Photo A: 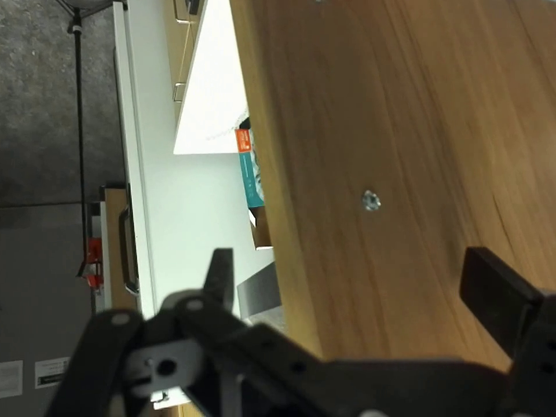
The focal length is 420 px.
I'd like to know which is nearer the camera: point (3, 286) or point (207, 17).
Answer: Point (207, 17) is closest.
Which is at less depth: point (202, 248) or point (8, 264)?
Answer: Going with point (202, 248).
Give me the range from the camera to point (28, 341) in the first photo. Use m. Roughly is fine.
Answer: Somewhere near 4.4 metres.
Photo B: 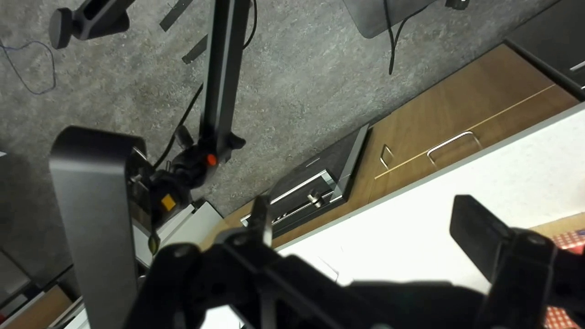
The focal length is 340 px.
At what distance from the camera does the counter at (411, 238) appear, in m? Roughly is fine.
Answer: About 0.8 metres.
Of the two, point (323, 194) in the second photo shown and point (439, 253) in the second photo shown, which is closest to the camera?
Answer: The closer one is point (439, 253) in the second photo shown.
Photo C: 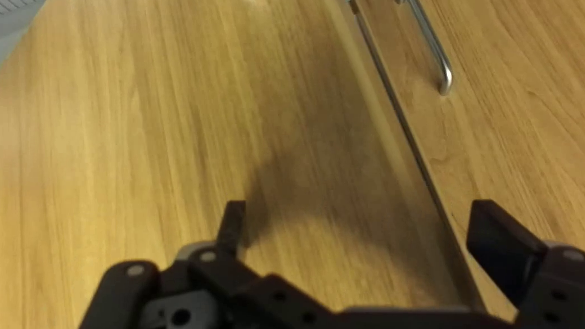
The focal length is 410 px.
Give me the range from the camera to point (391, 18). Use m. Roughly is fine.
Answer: 0.4 metres from the camera.
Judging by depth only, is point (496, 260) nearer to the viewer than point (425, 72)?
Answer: Yep.
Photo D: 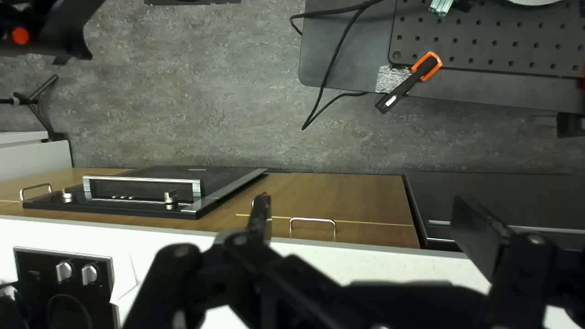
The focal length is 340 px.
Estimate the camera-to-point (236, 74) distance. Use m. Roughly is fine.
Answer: 1.6 metres or so.
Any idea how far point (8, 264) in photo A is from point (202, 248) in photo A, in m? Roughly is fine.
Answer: About 4.1 metres apart.
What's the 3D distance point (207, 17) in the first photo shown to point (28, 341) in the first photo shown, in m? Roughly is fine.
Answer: About 4.6 metres apart.
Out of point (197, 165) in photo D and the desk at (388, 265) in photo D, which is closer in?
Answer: Pretty sure it's the desk at (388, 265) in photo D.
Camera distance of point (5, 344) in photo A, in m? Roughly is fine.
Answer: I'd say 4.4 metres.
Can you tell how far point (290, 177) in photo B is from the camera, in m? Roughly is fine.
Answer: 1.6 metres.
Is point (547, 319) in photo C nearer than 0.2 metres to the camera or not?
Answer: Yep.
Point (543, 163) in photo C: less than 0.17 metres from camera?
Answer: Nope.
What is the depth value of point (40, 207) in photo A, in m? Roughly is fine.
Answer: Roughly 4.8 metres.
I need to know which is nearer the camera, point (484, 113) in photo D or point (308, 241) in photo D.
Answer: Point (308, 241) in photo D is nearer.
